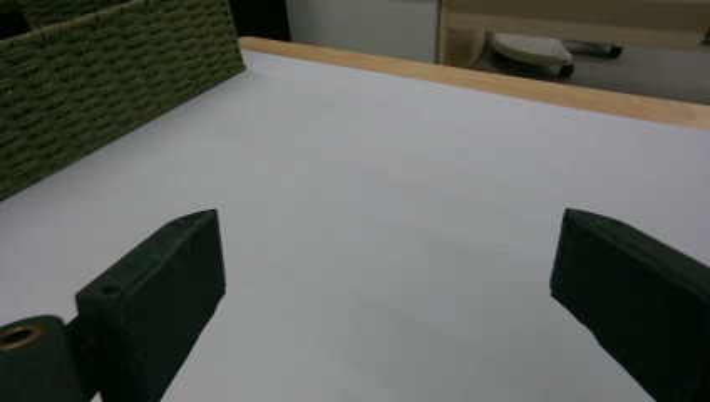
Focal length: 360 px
<question>what is distance of the basket at <102, 76> to the camera
Answer in cm. Digits only.</question>
<answer>37.2</answer>
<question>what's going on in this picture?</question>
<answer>a gripper's two dark jaws are held apart over a mostly bare white tabletop, with part of a woven basket at the upper left and some furniture in the background.</answer>
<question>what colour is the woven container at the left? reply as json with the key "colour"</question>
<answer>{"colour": "green"}</answer>
<question>The spot at <411, 208> — depth in cm? Digits only.</question>
<answer>28.2</answer>
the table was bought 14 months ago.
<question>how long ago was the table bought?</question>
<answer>14 months ago</answer>
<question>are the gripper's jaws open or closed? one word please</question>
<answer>open</answer>
<question>How far away does the spot at <570, 290> sit from the point where this was shot in cm? Digits only.</question>
<answer>8.6</answer>
